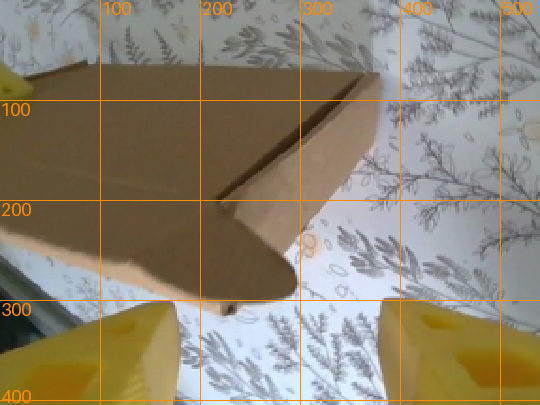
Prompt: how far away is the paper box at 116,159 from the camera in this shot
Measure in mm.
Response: 172 mm

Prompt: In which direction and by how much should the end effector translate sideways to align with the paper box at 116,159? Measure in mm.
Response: left: 54 mm

